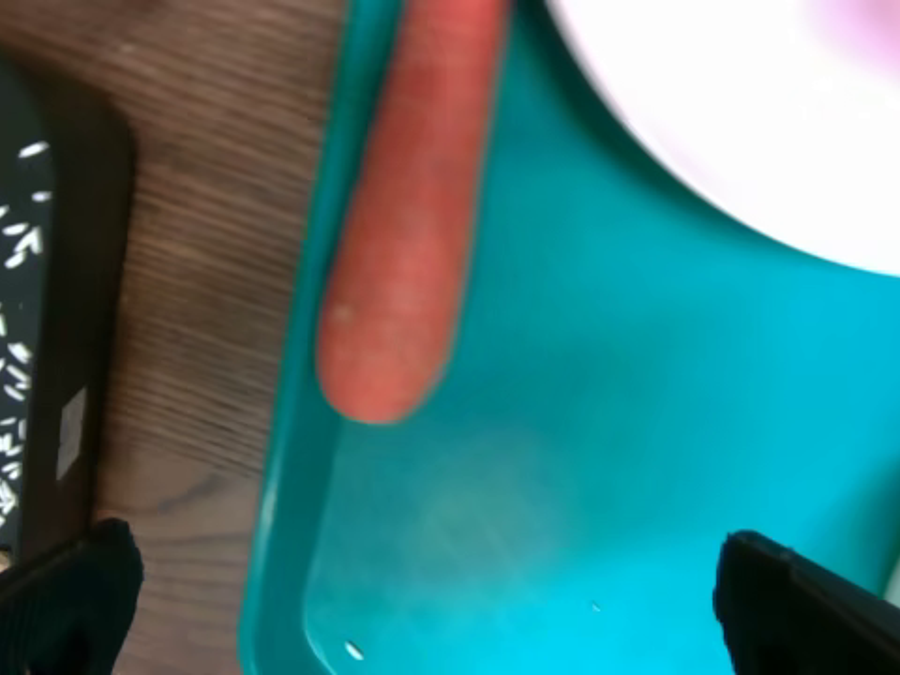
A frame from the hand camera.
**How much farther forward along the tool axis is the carrot located at (400, 269) than the fingertips? I need it in mm. Format: JSON**
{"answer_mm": 49}

**Find the left/right offset of the carrot located at (400, 269) relative to the tips of the gripper. I need it in mm. Format: JSON Use signs: + is right.**
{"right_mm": -5}

**Up or down in my own frame, to aim at the carrot located at (400, 269)? Format: JSON**
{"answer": "up"}

